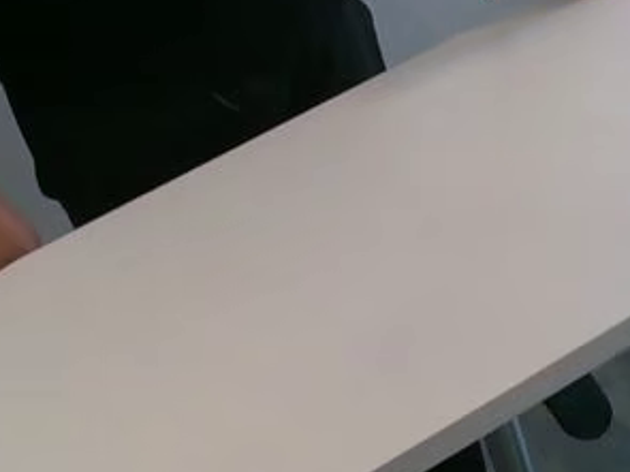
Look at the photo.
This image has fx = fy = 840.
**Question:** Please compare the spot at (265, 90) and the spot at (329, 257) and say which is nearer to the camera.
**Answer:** spot at (329, 257)

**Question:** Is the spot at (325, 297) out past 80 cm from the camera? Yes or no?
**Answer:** no

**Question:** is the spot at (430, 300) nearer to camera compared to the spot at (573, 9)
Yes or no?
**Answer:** yes

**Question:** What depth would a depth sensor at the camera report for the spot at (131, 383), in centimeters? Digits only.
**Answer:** 44.2

